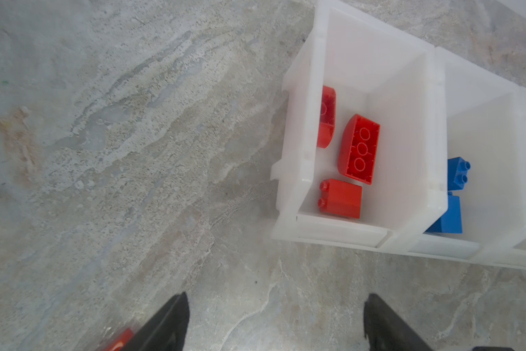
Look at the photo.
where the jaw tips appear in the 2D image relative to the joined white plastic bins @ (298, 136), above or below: below
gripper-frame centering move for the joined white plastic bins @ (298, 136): right 1.9 cm / up 3.6 cm
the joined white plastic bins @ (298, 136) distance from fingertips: 10.9 cm
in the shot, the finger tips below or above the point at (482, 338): above
